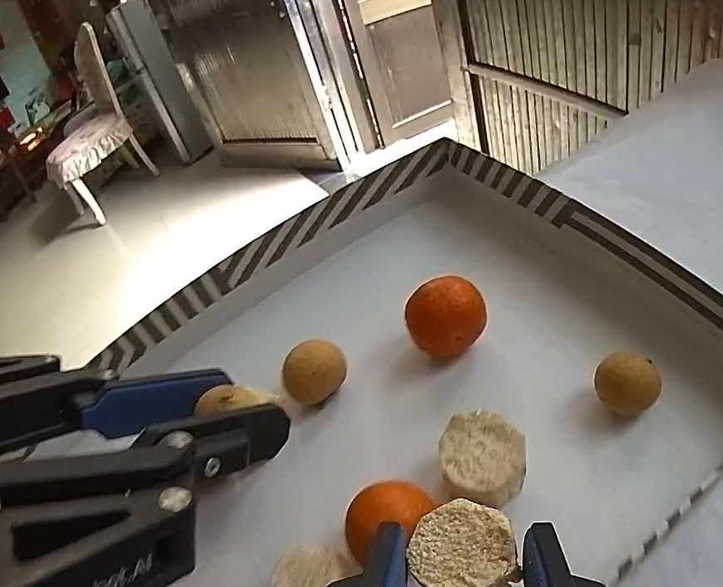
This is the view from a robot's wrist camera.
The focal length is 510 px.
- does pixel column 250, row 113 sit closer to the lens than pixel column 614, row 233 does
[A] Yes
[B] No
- [B] No
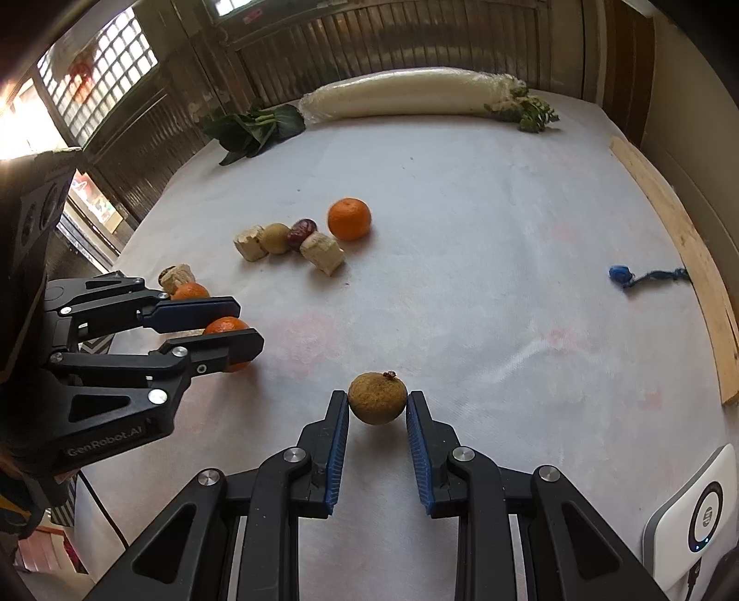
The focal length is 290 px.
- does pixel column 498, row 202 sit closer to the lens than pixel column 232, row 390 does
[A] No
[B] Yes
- [A] No
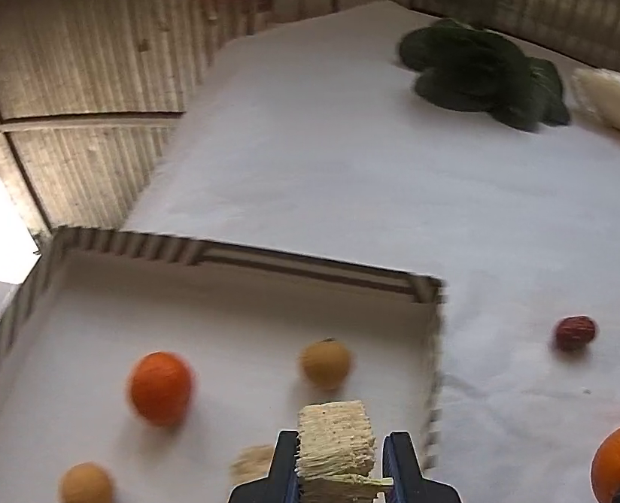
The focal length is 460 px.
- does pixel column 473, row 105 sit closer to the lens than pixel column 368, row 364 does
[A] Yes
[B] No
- [B] No
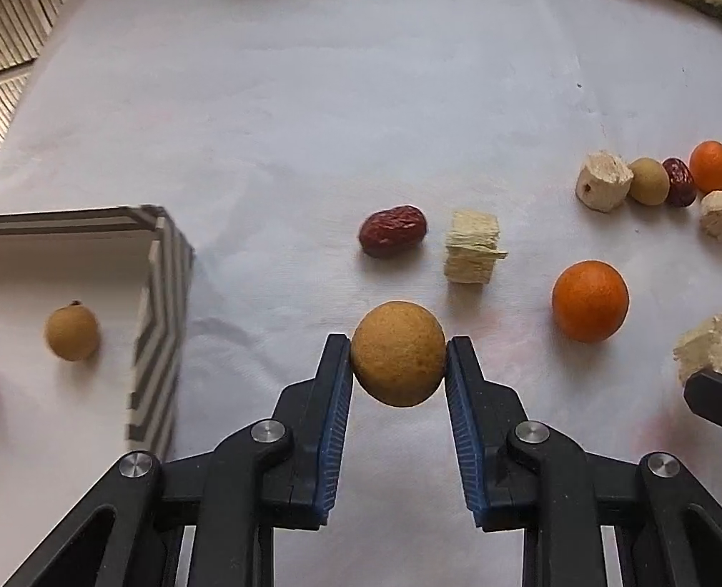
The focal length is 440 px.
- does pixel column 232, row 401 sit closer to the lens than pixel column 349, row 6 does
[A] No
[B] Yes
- [B] Yes
